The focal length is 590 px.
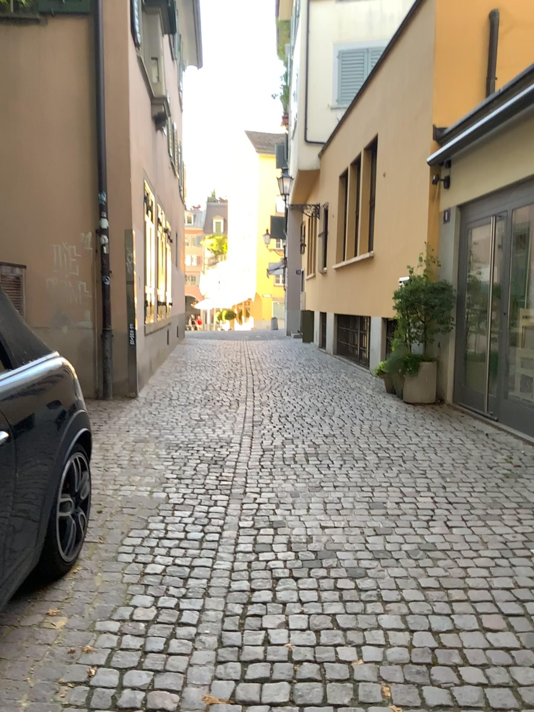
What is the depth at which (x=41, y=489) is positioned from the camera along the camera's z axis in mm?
2229

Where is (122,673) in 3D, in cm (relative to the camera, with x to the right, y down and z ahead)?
(-50, 113, 206)

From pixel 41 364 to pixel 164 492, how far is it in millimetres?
1844

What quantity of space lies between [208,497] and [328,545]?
3.42ft

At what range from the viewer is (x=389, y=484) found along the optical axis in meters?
4.09

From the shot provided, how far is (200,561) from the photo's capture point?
2.92m

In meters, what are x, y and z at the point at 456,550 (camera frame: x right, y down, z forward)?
(0.96, 1.02, 2.98)

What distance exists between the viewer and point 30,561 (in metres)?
2.12

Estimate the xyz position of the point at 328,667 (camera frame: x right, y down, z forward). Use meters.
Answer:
(0.22, 1.13, 2.10)

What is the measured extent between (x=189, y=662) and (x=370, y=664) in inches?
25.5

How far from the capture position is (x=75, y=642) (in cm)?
222

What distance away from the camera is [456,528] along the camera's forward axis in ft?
10.7

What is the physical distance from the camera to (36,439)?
2217 millimetres

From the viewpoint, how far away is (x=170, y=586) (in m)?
2.66

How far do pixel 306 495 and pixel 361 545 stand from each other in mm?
866

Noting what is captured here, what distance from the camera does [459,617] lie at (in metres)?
2.37
